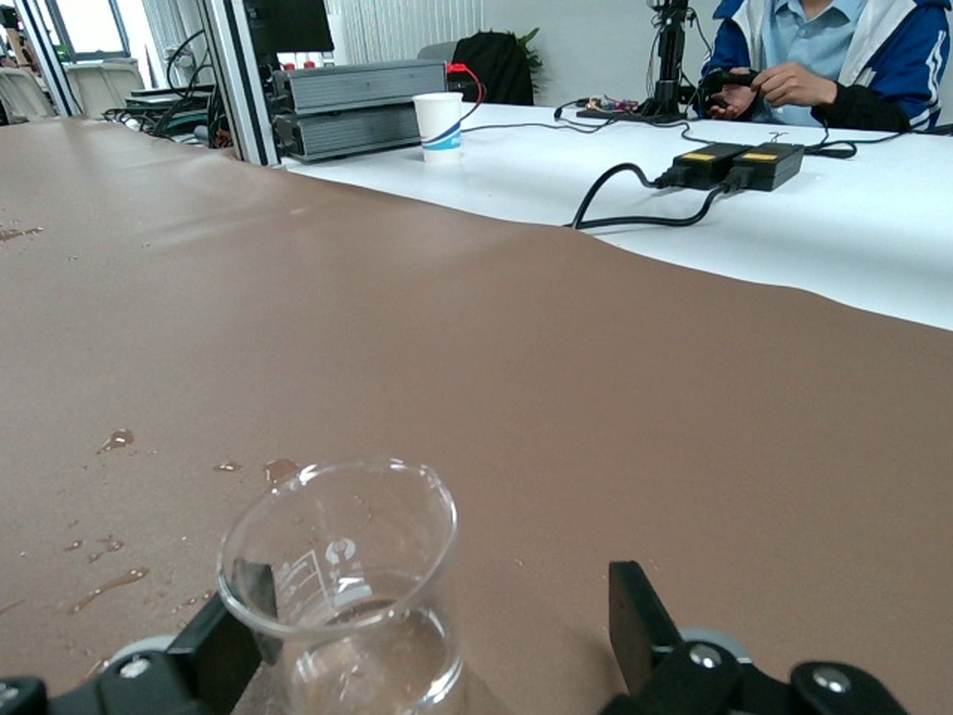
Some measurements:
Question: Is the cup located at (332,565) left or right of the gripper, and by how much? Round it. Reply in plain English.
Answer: The left/right gap between the gripper fingers and the cup located at (332,565) measures 4 cm left.

